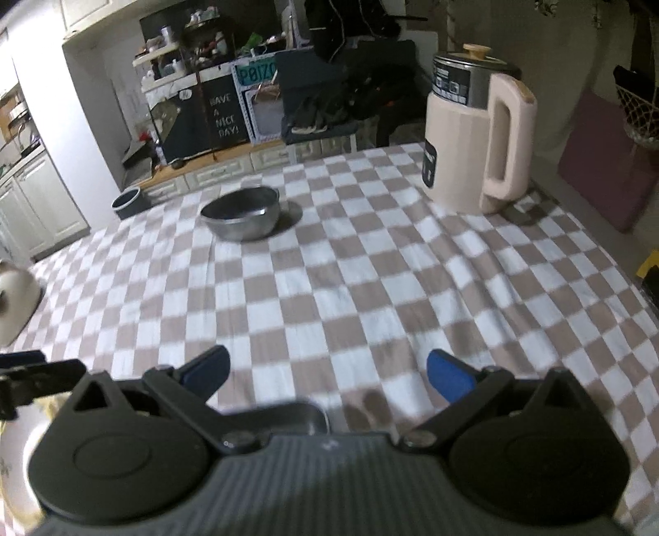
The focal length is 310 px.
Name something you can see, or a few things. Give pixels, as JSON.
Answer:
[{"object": "plate", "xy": [17, 466]}]

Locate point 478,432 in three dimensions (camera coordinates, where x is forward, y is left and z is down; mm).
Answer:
(55, -32, 33)

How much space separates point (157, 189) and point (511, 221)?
2.15 meters

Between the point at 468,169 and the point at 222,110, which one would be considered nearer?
the point at 468,169

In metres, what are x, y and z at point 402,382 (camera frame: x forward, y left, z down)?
(0.241, -0.061, 0.084)

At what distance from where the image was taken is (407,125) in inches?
57.33

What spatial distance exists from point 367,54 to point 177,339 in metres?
1.82

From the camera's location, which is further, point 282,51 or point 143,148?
point 143,148

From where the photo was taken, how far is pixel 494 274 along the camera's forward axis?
0.30 meters

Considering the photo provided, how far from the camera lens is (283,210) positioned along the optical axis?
0.42 metres

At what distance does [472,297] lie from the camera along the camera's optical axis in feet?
0.94

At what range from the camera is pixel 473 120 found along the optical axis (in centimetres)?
28.0

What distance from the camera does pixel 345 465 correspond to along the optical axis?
0.163 ft

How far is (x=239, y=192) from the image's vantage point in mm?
408

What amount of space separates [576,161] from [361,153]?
6.763 feet

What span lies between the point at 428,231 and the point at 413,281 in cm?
8.2

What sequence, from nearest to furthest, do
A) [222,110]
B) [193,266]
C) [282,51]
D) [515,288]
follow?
1. [515,288]
2. [193,266]
3. [282,51]
4. [222,110]

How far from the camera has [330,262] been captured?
1.130 ft
